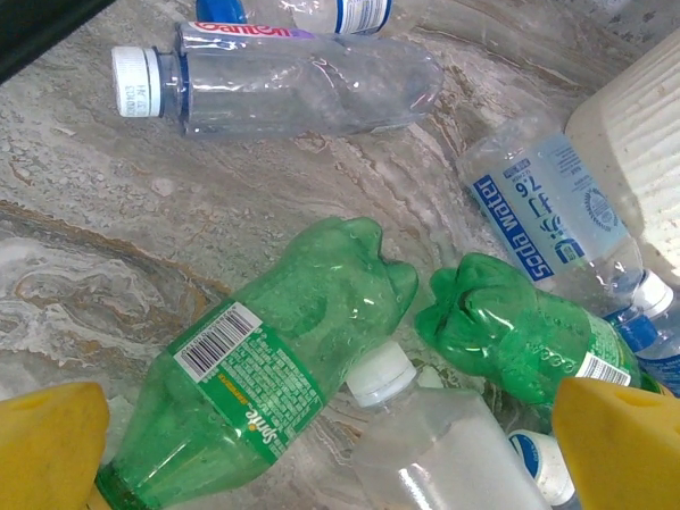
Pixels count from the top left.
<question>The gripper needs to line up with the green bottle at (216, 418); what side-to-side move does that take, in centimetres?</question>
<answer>I'd say 3.7 centimetres to the left.</answer>
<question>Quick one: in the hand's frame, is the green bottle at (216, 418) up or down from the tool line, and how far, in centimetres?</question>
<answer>It's 4.8 centimetres down.</answer>
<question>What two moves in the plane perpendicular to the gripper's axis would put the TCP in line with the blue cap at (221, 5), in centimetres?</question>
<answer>It's 5.8 centimetres to the left and 8.2 centimetres up.</answer>
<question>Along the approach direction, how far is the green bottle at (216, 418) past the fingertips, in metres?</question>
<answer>The green bottle at (216, 418): 0.040 metres.</answer>
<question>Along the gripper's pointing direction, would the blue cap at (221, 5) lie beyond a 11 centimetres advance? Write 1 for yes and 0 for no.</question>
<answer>1</answer>
